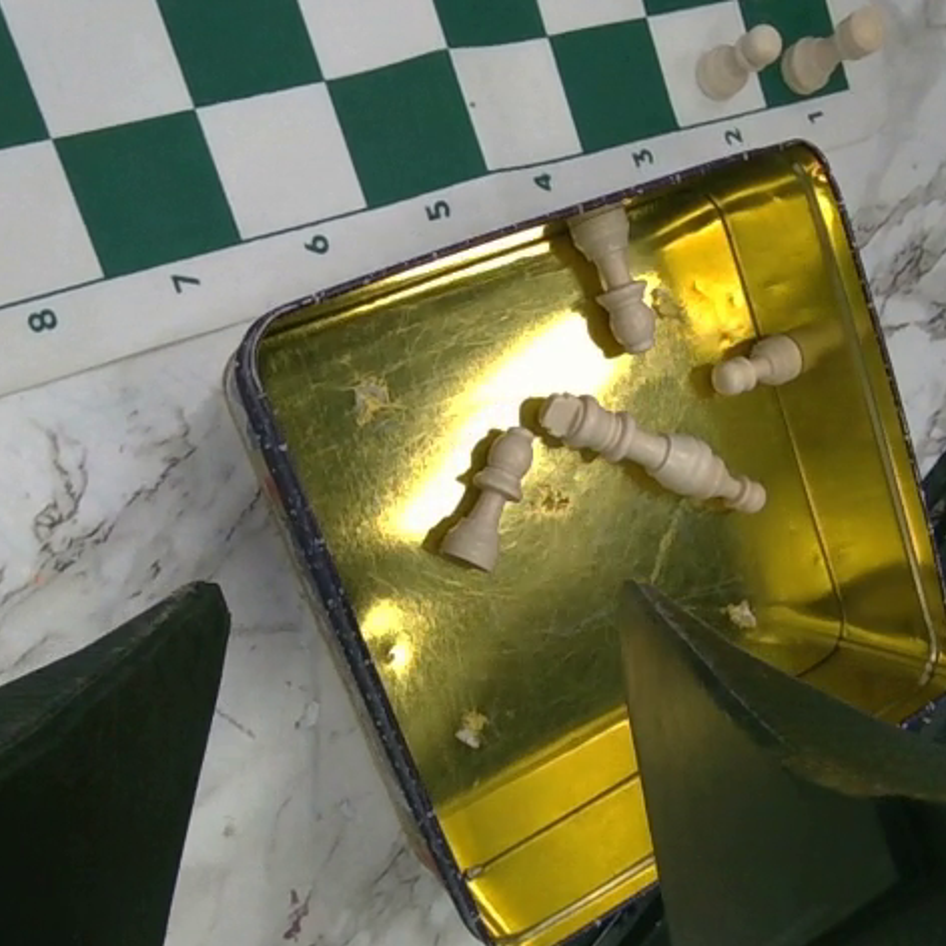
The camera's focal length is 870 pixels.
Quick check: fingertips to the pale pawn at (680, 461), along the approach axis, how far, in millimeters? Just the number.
94
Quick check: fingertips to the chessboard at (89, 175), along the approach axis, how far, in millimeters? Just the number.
123
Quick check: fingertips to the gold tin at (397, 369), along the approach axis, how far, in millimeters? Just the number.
105
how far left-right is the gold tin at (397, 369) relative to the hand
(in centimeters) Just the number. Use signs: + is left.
+1.0
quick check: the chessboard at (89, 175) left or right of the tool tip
left
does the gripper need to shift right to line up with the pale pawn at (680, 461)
yes
